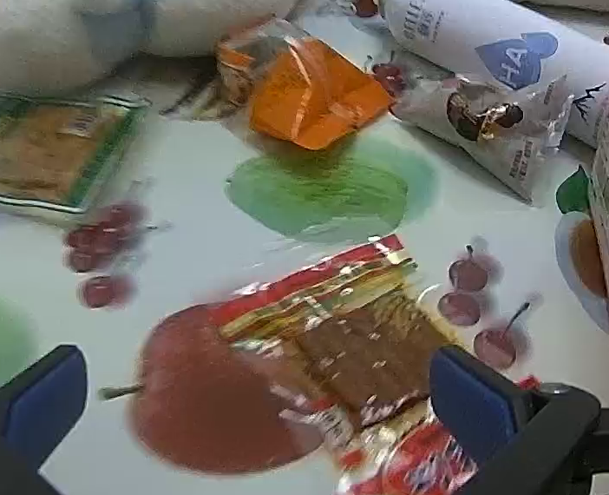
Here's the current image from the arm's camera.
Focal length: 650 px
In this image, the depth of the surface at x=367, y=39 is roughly 45.1 cm.
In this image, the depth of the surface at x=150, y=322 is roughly 27.0 cm.
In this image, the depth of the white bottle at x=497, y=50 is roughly 36.1 cm.
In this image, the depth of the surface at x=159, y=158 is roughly 35.2 cm.
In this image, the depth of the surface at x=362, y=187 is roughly 33.2 cm.
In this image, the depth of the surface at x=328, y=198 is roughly 32.6 cm.
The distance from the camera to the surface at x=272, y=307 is 27.5 cm.
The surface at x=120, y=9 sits 35.0 cm from the camera.
